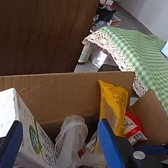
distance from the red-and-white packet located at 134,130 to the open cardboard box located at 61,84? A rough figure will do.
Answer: roughly 187 mm
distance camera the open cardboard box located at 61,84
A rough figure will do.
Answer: roughly 272 mm
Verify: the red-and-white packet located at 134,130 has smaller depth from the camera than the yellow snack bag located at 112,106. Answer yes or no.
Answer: no
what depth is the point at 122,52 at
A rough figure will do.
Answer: roughly 394 mm
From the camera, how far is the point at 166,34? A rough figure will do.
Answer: roughly 2947 mm
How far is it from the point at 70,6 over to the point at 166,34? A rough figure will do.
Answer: roughly 3128 mm
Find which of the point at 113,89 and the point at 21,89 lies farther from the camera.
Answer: the point at 113,89
